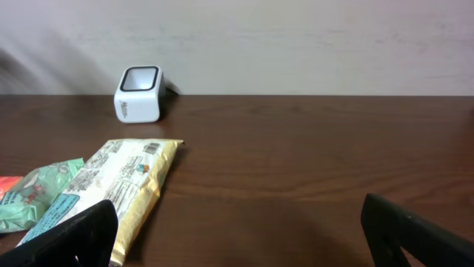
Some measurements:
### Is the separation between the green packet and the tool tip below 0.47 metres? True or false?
True

